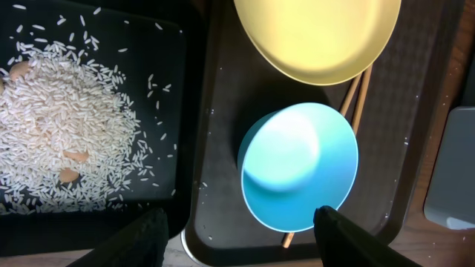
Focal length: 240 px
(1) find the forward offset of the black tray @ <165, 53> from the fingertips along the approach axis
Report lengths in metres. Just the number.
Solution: 0.142
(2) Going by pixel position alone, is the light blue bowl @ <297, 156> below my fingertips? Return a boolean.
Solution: false
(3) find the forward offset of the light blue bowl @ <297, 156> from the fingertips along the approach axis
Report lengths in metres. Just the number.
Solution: 0.154
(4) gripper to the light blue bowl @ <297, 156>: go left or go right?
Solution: right
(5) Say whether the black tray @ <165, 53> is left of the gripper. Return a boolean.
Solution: true
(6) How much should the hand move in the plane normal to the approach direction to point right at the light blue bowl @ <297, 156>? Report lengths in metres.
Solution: right by 0.064 and down by 0.065
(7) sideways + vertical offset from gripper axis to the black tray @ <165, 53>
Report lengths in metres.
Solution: left by 0.062 and up by 0.044
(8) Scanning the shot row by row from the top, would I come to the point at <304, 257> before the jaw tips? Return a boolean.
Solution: false
